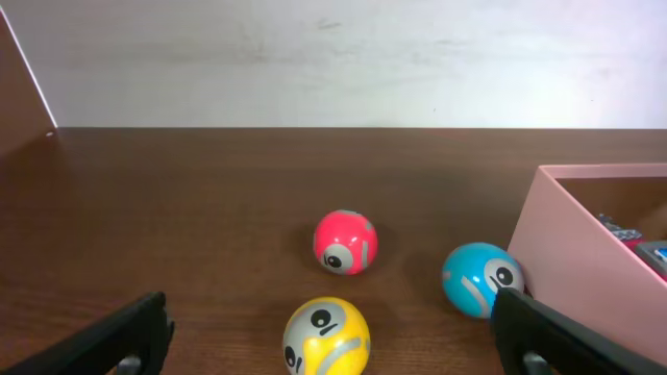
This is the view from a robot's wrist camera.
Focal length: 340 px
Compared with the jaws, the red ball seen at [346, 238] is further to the right in the image.
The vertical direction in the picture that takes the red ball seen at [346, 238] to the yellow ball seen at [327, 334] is down.
